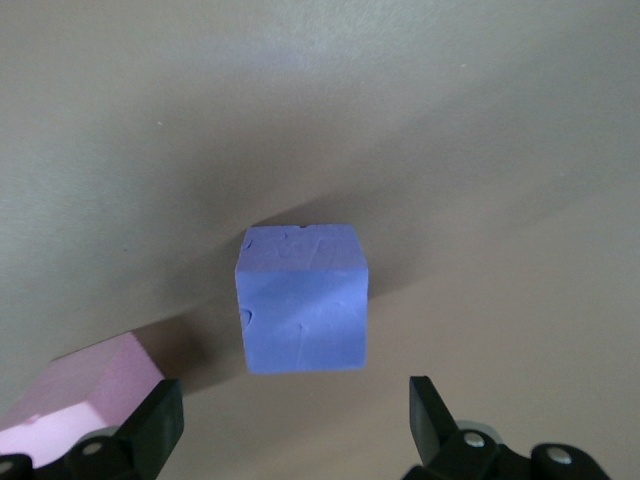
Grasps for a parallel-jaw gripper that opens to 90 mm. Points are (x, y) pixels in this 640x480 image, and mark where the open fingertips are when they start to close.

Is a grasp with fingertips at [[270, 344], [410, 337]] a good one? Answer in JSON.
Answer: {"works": false, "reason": "finger_hits_object"}

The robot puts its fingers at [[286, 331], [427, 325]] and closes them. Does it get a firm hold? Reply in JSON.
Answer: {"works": false, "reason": "finger_hits_object"}

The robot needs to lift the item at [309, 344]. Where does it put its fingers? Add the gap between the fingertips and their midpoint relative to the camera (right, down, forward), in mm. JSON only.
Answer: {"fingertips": [[229, 296], [377, 290]], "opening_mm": 82, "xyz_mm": [-10, 29, 215]}

